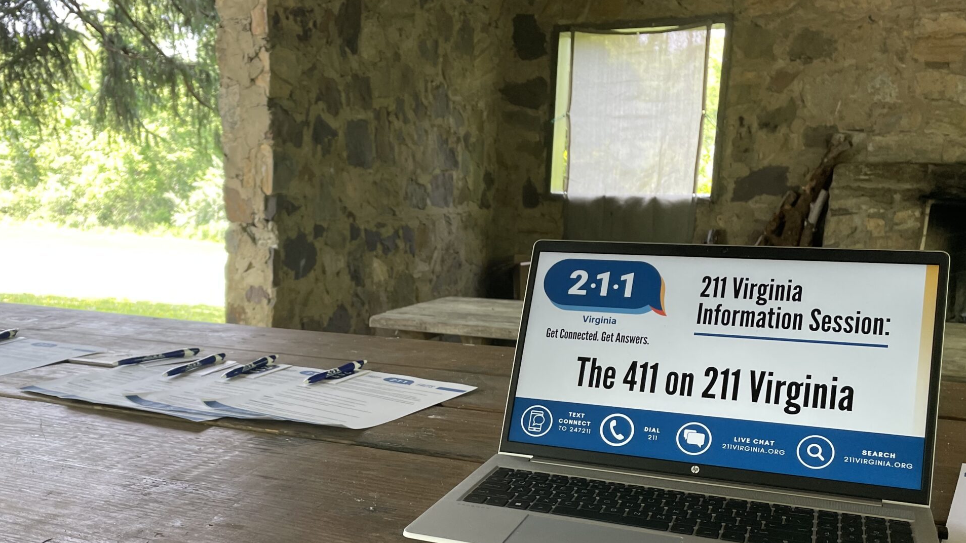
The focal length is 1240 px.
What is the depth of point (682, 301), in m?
1.057
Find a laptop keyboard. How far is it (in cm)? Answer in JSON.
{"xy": [704, 515], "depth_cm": 92.4}
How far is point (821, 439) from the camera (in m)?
0.977
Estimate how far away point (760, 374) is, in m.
1.012
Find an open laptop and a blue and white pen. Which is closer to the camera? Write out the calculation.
Open laptop: at (724, 425), depth ~ 101.0 cm
Blue and white pen: at (157, 357), depth ~ 154.9 cm
Compare the depths: 101.0 < 154.9
Closer: open laptop
